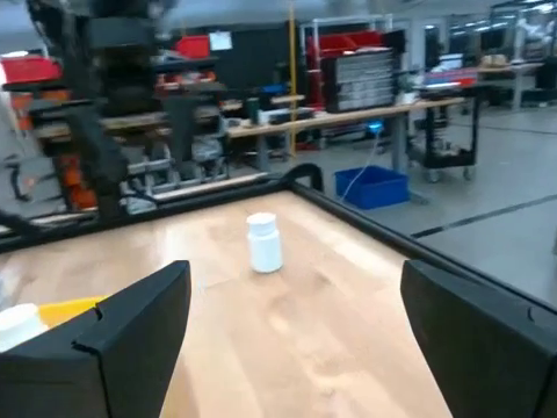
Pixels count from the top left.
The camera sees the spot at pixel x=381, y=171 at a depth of 3.09 metres.
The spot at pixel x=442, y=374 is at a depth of 0.09 metres.
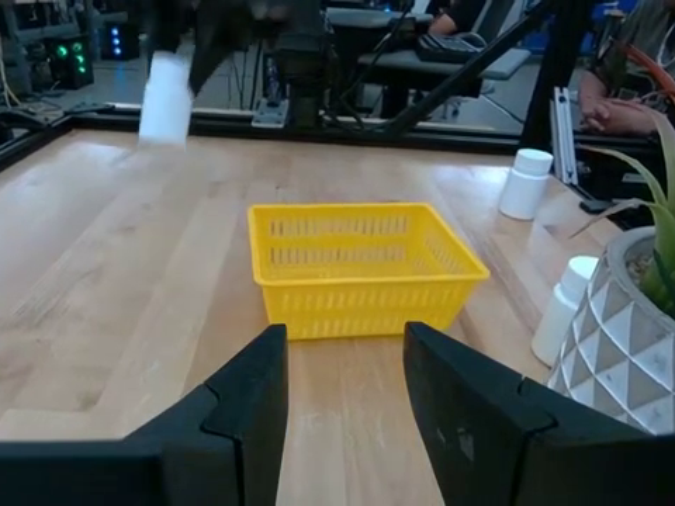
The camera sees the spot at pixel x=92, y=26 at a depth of 3.84 metres.
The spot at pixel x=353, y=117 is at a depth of 0.75 metres.
